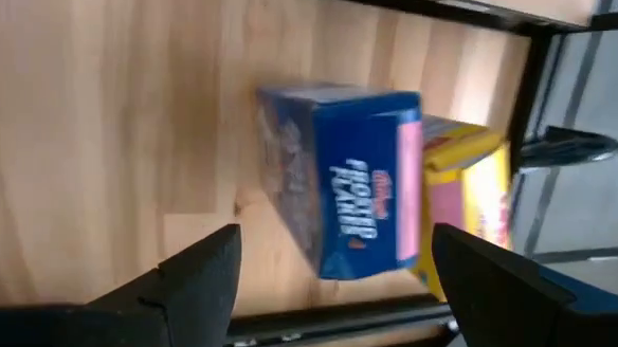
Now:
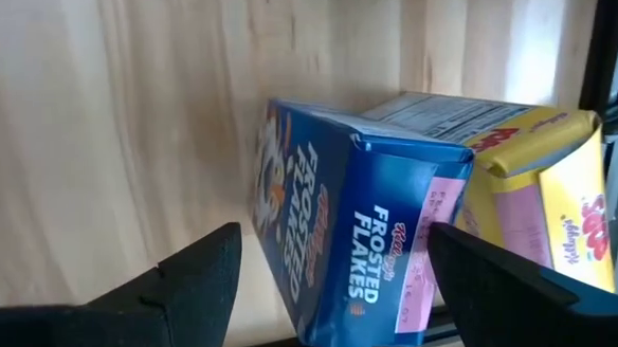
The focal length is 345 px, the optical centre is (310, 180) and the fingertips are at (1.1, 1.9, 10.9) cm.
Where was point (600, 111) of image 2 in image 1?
[516, 143]
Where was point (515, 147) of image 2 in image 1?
[446, 151]
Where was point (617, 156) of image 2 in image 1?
[530, 188]
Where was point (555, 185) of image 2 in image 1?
[472, 181]
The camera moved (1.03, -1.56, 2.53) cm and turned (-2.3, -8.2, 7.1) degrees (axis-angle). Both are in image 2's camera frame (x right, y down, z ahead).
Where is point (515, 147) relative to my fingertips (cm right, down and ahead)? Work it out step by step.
In image 1: (446, 151)
Lens distortion: small
With the camera's turn undone = (446, 151) rotated by (2.3, 8.2, -7.1) degrees = (502, 113)
Parallax in y = 113 − 147 = -34 px
Pixels from centre = 113 − 180 = -67 px
Depth = (focal length × move down − pixels from centre × move ahead) / parallax = (345 × (-1.56) − (-67) × 2.53) / (-34) = (-538.2 − (-169.51)) / (-34) = -368.69 / (-34) = 10.8 cm
Right of the camera = (x − centre x) × depth / focal length = (515 − 310) × 10.8 / 345 = 6.4 cm
Down from the camera = (y − centre y) × depth / focal length = (147 − 180) × 10.8 / 345 = -1.0 cm
Offset = (right, down, depth) − fingertips = (6.4, -1.0, 10.8) − (1.1, 1.9, 10.9) = (5.3, -2.9, -0.1) cm
Is that point where the fingertips would close? no
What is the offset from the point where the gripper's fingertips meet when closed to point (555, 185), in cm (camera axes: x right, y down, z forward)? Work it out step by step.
In image 1: (472, 181)
Lens distortion: small
With the camera's turn undone = (472, 181) rotated by (2.3, 8.2, -7.1) degrees = (535, 142)
Parallax in y = 142 − 185 = -43 px
Pixels from centre = 142 − 180 = -38 px
Depth = (focal length × move down − pixels from centre × move ahead) / parallax = (345 × (-1.56) − (-38) × 2.53) / (-43) = (-538.2 − (-96.14)) / (-43) = -442.06 / (-43) = 10.3 cm
Right of the camera = (x − centre x) × depth / focal length = (555 − 310) × 10.3 / 345 = 7.3 cm
Down from the camera = (y − centre y) × depth / focal length = (185 − 180) × 10.3 / 345 = 0.1 cm
Offset = (right, down, depth) − fingertips = (7.3, 0.1, 10.3) − (1.1, 1.9, 10.9) = (6.2, -1.8, -0.6) cm
Is that point where the fingertips would close? no
